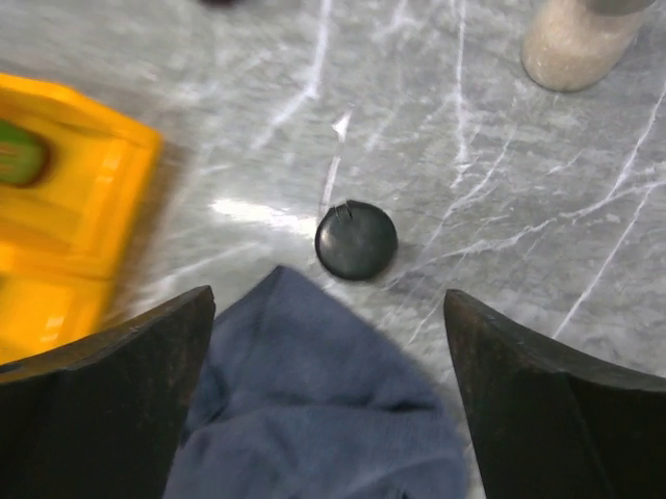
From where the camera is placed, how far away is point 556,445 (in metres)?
0.071

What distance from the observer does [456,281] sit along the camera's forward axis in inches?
11.47

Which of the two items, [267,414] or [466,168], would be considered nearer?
[267,414]

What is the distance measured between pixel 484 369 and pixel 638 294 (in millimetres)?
229

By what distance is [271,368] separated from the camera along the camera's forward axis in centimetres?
30.2

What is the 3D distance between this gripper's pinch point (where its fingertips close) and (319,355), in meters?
0.156

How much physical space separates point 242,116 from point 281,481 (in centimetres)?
27.1

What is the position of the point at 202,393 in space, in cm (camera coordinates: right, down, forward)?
(-10.2, 10.8, 30.0)

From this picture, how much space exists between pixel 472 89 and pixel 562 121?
2.62 inches

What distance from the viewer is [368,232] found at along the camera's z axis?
20.0 cm

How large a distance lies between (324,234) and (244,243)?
0.136 metres

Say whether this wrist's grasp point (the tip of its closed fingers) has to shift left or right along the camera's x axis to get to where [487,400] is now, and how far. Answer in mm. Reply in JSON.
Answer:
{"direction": "right", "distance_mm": 43}

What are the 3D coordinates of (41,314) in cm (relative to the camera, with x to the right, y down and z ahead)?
(-25.6, 5.7, 34.7)

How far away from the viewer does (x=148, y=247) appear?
33.6 cm

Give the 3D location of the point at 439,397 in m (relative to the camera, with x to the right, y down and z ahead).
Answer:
(0.066, 0.100, 0.272)

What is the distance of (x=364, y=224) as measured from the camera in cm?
20.0

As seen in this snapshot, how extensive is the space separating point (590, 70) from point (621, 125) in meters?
0.049

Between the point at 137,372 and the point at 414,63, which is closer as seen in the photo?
the point at 137,372

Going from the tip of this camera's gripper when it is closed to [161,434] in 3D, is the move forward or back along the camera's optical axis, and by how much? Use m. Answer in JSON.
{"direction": "back", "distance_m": 0.040}

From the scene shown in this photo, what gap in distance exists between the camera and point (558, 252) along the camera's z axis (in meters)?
0.281

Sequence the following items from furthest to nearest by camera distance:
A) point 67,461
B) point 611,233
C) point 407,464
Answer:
point 611,233
point 407,464
point 67,461

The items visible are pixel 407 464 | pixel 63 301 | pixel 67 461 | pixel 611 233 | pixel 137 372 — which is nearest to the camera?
pixel 67 461

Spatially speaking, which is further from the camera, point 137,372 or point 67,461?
point 137,372

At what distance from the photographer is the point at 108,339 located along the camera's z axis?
9.4 centimetres

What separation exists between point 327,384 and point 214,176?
18.5 cm

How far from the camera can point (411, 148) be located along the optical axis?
1.001ft

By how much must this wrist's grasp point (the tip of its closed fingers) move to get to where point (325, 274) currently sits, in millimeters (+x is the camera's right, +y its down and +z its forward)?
(-6, 2, 159)
